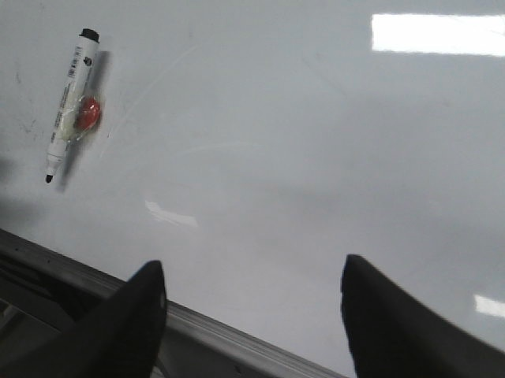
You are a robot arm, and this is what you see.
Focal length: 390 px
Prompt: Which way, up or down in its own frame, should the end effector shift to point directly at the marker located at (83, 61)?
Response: up

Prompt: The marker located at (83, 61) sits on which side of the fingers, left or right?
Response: left

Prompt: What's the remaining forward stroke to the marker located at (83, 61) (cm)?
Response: 22.6

